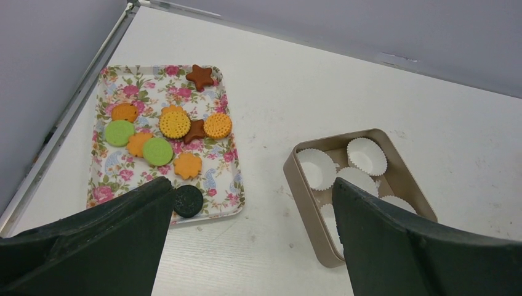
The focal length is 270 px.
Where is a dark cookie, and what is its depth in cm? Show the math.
Position in the image: (187, 194)
Opposite edges: (188, 185), (188, 217)
Size in pixels = 217 - 185 = 32 px
Physical size ~ 4.6 cm
Depth = focal length * physical size / size in pixels = 270 * 4.6 / 32 = 38.8 cm
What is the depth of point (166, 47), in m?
0.54
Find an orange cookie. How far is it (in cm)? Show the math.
Position in the image: (140, 138)
Opposite edges: (132, 154), (142, 132)
Size in pixels = sqrt((142 - 132)**2 + (154 - 132)**2) = 24 px
Physical size ~ 3.7 cm
Depth = focal length * physical size / size in pixels = 270 * 3.7 / 24 = 41.6 cm
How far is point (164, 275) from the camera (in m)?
0.34
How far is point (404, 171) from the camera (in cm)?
43.8
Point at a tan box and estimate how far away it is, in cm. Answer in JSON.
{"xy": [399, 185], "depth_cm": 45.6}
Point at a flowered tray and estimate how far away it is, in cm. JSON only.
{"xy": [154, 86], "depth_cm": 48.2}
